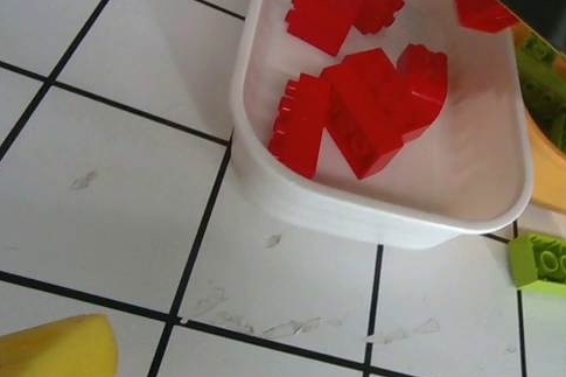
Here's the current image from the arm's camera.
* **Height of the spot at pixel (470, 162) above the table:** 2.6 cm
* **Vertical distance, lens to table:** 22.9 cm
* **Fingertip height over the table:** 13.8 cm
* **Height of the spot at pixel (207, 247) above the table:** 0.0 cm
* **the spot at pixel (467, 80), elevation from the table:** 3.0 cm
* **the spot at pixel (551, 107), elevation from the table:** 2.5 cm
